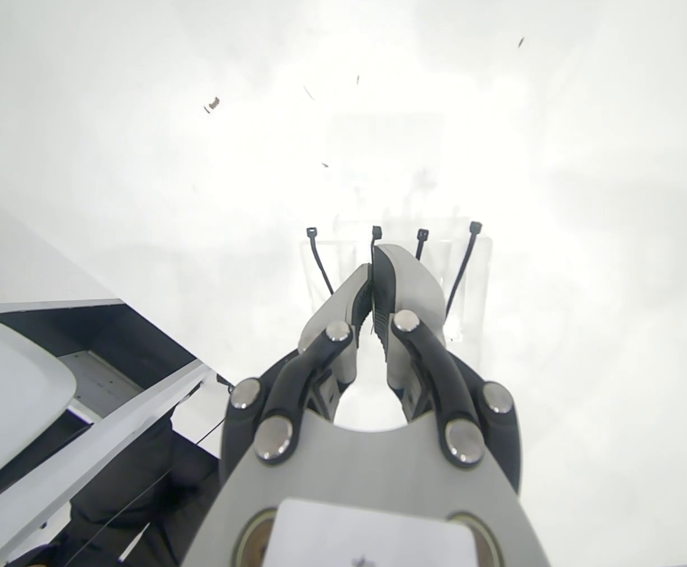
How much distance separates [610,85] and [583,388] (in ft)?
0.607

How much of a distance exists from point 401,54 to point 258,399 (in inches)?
6.26

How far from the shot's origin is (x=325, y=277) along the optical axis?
0.591 ft

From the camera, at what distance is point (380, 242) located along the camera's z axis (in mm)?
159

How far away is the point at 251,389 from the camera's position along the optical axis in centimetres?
7.9

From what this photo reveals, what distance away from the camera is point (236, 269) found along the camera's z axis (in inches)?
8.06

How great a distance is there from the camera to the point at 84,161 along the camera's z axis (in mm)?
198

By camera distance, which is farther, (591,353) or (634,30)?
(591,353)

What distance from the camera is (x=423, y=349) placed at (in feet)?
0.256

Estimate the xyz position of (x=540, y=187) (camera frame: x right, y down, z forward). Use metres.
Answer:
(0.107, -0.052, 0.119)

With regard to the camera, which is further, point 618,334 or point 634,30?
point 618,334

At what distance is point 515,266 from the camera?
142 millimetres

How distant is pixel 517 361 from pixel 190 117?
271mm

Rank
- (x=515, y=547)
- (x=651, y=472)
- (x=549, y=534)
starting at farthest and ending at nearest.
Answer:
(x=549, y=534), (x=651, y=472), (x=515, y=547)

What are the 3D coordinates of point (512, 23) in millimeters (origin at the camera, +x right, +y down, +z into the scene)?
(76, -117, 94)

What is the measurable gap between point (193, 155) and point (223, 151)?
23mm

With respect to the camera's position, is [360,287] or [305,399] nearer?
[305,399]

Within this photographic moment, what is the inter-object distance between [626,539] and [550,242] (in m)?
0.307

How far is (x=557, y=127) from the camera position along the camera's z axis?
0.347 ft

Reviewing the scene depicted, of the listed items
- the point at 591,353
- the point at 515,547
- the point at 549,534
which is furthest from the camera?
the point at 549,534

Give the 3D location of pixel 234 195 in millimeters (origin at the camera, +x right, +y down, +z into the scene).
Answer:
(-73, -61, 175)

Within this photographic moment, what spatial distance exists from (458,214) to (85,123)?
0.846 feet

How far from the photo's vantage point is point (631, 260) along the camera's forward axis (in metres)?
0.122
